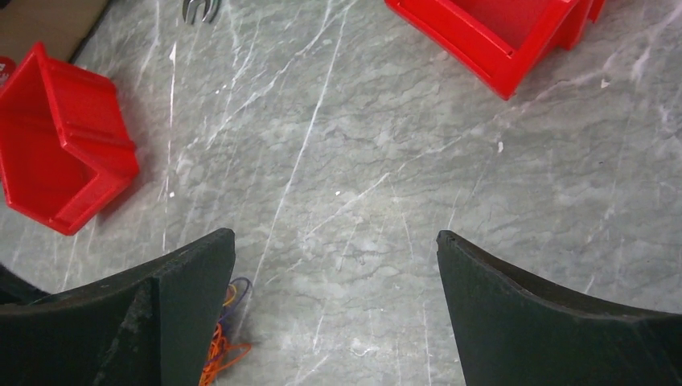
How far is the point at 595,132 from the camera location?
22.0 cm

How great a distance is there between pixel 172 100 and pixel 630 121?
1.369ft

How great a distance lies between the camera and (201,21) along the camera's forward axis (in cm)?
38.4

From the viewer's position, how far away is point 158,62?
0.41m

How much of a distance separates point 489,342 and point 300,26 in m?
0.32

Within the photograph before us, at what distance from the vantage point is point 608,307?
0.227 ft

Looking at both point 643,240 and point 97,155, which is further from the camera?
point 97,155

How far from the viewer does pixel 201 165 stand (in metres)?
0.36

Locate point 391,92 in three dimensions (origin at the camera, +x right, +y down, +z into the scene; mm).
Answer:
(35, -79, 281)

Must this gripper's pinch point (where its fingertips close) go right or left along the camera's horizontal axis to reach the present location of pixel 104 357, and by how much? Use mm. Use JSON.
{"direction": "left", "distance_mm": 43}

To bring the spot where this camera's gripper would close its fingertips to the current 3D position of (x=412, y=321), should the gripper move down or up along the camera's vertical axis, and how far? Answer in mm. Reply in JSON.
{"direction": "down", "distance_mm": 78}

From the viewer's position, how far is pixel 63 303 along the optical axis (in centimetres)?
6.8

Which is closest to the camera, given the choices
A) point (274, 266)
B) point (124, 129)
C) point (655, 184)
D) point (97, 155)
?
point (655, 184)

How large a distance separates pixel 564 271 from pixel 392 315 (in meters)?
0.12

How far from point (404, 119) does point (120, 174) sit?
1.013 feet

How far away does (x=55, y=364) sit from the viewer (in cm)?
5.9

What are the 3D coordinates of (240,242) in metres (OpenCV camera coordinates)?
(-0.102, 0.049, 0.333)

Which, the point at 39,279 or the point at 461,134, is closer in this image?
the point at 461,134

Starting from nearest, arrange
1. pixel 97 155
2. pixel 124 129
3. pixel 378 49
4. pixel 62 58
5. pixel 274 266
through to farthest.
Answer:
pixel 378 49 → pixel 274 266 → pixel 97 155 → pixel 124 129 → pixel 62 58

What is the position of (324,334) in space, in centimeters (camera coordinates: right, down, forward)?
(-1.9, 11.8, 28.8)

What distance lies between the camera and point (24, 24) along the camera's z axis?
0.41 metres

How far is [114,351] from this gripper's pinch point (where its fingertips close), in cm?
8.9

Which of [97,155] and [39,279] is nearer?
[97,155]

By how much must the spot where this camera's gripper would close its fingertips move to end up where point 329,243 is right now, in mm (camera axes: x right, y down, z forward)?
(-9, 25, 144)

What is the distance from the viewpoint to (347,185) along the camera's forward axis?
290mm

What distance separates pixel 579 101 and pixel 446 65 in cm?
9.3

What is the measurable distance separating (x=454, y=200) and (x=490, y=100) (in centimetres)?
7.6
